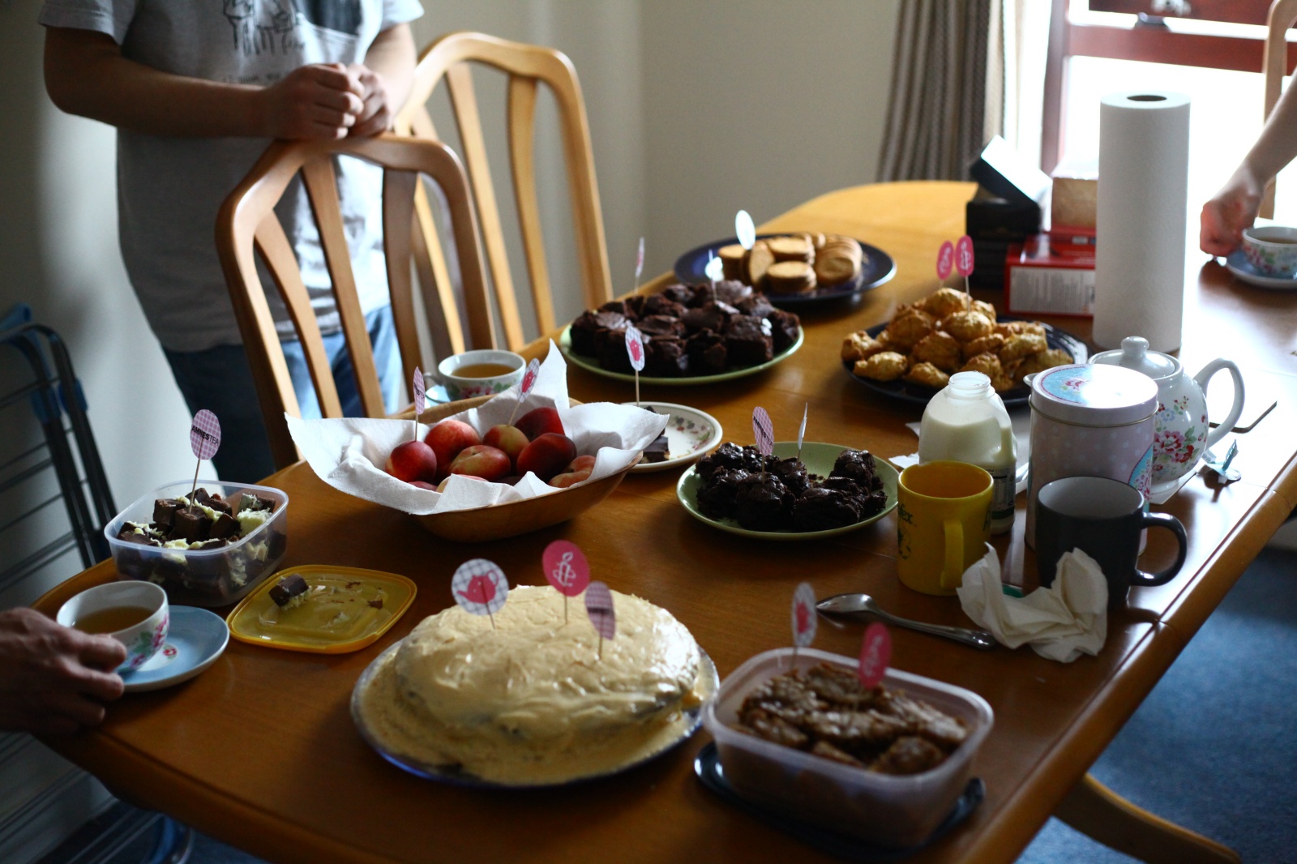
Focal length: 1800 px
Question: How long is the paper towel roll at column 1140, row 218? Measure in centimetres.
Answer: ~24 cm

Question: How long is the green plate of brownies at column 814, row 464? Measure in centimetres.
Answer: ~19 cm

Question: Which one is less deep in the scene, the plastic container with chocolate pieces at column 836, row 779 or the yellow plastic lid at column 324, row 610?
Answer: the plastic container with chocolate pieces

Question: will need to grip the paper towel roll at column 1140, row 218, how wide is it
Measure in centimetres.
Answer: ~9 cm

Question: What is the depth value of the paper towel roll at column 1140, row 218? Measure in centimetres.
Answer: ~179 cm

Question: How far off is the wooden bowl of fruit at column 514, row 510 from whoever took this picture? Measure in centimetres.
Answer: ~147 cm

